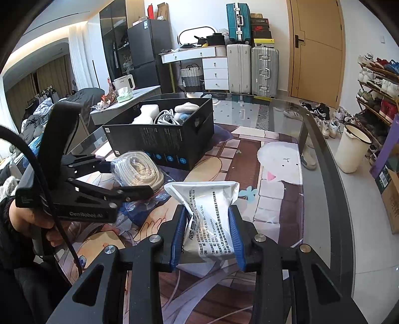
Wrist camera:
farther item, the surface at (217, 87) vs the surface at (246, 66)	the surface at (217, 87)
camera depth of the surface at (168, 58)	175 cm
range the surface at (217, 87) to the surface at (246, 66)	53 cm
farther from lens, the limp white pouch at pixel (209, 219) or the surface at (181, 58)	the surface at (181, 58)
the surface at (106, 114)-the surface at (322, 93) closer to camera	the surface at (106, 114)
point-to-point distance the surface at (168, 58)–the surface at (106, 114)	140 cm
d(the limp white pouch at pixel (209, 219), the surface at (322, 93))	270 cm
